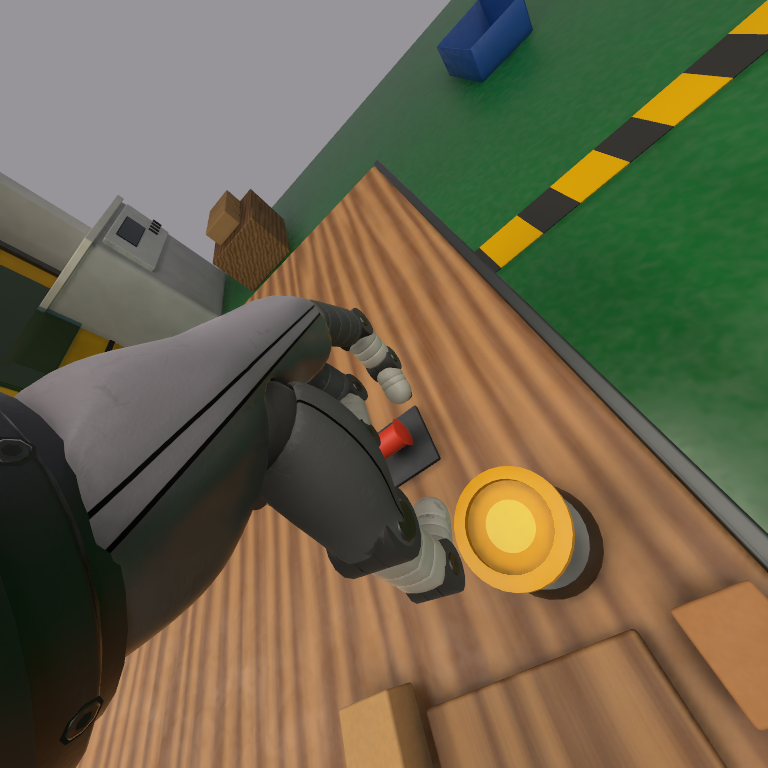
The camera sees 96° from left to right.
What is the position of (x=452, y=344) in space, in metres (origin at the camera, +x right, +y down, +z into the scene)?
(0.110, -0.063, 0.552)

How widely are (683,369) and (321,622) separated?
1.158m

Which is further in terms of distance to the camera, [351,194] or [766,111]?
[766,111]

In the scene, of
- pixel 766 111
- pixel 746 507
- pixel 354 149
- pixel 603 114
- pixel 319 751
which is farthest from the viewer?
pixel 354 149

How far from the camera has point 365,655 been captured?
0.425m

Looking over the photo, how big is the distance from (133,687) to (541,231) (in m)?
1.958

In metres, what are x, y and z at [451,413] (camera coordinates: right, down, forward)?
(0.098, 0.043, 0.498)

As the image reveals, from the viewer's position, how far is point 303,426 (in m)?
0.075

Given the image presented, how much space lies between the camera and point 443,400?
0.516m

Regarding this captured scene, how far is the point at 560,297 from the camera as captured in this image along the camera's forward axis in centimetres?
135.3

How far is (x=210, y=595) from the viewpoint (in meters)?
0.660

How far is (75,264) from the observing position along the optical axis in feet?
9.844

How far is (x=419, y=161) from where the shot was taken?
2.547m

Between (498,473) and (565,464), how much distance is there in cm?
11.5

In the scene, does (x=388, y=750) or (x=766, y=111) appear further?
(x=766, y=111)

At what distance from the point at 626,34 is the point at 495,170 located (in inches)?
33.75

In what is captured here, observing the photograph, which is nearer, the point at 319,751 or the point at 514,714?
the point at 514,714

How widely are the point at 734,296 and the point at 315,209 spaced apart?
3.363 metres

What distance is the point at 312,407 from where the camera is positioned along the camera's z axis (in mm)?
78

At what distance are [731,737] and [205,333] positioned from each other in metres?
0.417

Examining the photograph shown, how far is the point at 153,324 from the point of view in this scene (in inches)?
141.02

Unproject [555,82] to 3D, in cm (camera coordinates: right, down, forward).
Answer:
(97.0, -170.5, 194.8)

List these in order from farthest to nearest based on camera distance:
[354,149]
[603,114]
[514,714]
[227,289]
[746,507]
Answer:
[227,289], [354,149], [603,114], [746,507], [514,714]
